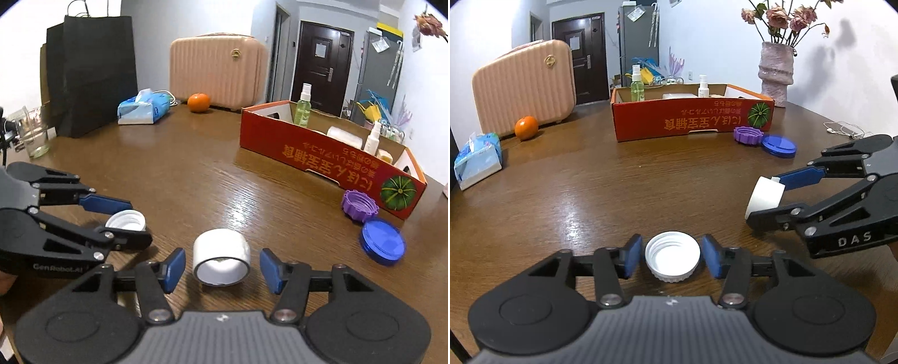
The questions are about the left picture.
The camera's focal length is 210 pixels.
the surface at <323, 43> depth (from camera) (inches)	135
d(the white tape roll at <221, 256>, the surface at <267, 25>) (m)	3.49
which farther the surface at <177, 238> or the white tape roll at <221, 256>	surface at <177, 238>
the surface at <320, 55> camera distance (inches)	142
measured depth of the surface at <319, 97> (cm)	404
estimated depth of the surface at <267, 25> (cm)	254
